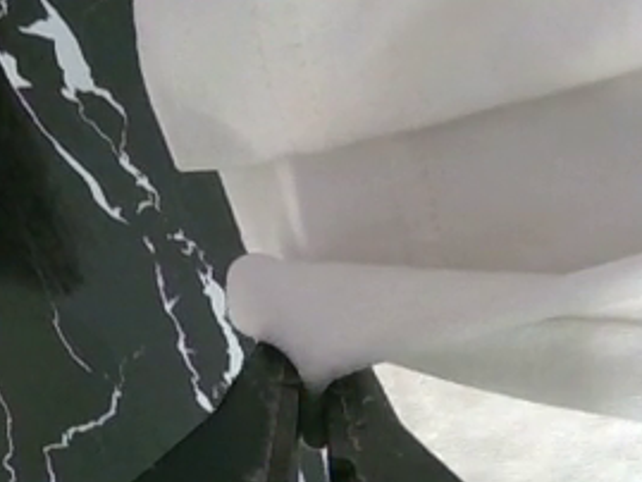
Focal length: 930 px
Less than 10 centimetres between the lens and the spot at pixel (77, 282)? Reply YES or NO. NO
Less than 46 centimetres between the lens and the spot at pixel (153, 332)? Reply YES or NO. YES
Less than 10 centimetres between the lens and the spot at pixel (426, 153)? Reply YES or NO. NO
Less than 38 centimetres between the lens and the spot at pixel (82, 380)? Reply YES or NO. YES
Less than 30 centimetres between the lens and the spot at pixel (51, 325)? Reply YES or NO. YES
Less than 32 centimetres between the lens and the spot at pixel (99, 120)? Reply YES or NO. YES
